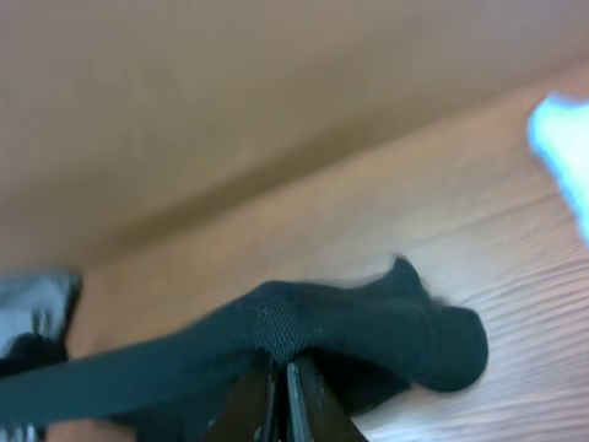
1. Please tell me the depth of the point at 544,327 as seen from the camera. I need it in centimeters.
It's about 44.9 centimeters away.
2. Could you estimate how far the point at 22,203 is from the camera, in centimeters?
Approximately 53.0 centimeters.
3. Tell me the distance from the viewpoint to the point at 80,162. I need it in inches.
Maybe 19.4 inches.
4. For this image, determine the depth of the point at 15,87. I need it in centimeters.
Its depth is about 38.4 centimeters.
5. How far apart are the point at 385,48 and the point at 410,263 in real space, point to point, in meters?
Roughly 0.271 meters.
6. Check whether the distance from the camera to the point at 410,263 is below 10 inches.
No.
